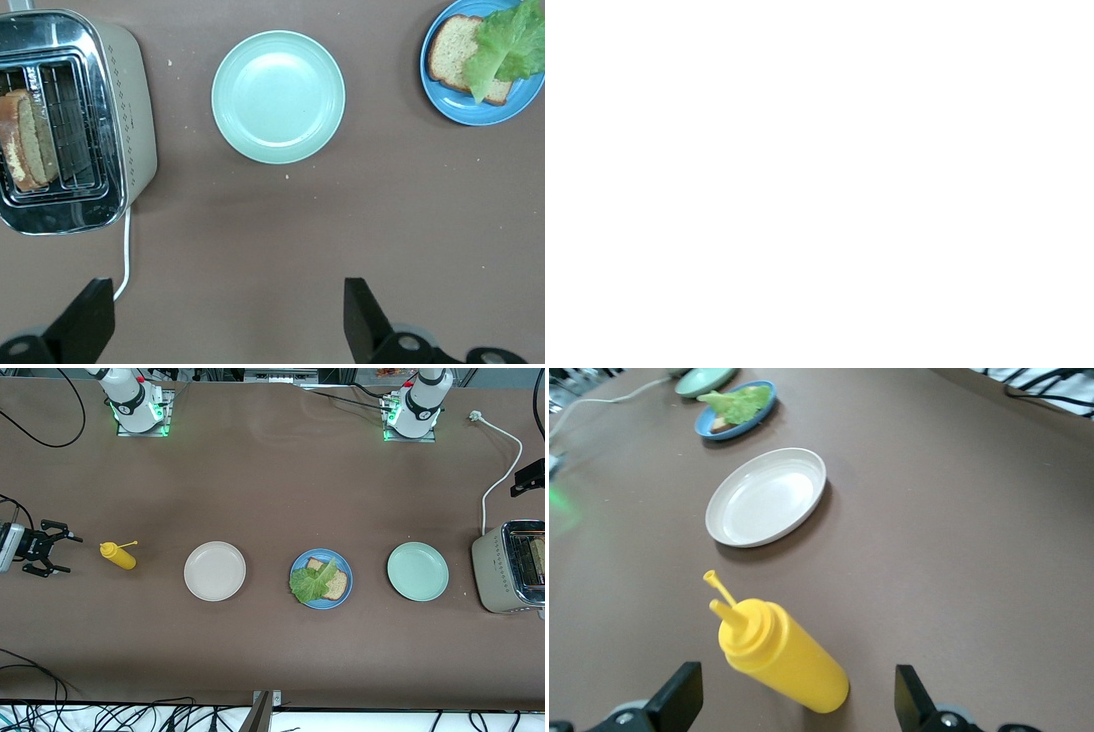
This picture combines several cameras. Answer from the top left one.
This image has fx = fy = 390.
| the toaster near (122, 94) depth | 45.7 cm |
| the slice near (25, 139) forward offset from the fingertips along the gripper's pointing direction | 22.9 cm |
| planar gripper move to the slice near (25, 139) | 22.0 cm to the left / 4.1 cm up |
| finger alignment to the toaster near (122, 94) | 14.6 cm to the left / 8.8 cm up |
